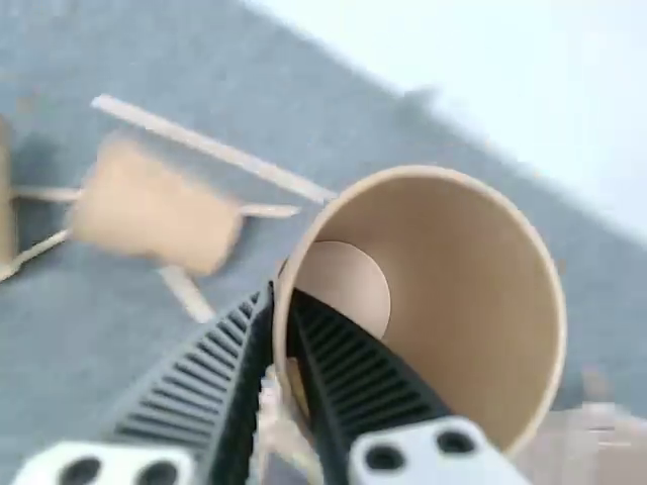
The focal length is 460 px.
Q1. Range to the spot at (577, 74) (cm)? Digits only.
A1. 40.6

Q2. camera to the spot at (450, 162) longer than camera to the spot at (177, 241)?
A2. Yes

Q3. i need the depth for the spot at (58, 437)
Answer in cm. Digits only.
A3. 23.4

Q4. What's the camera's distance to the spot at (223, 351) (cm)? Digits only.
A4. 10.2

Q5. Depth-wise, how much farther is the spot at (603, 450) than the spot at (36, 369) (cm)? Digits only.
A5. 11.3

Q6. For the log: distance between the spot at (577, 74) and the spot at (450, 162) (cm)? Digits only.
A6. 14.3

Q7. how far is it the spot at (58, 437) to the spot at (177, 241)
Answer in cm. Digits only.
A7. 11.7

